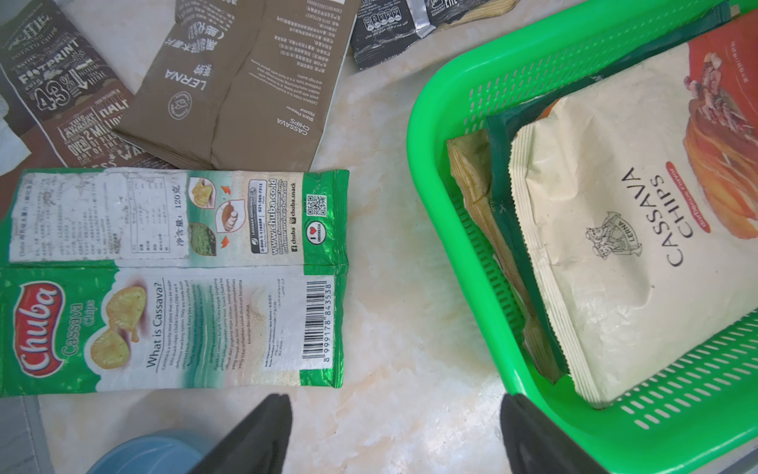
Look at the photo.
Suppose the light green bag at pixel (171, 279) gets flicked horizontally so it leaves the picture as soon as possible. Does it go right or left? left
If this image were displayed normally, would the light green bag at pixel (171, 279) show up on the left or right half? left
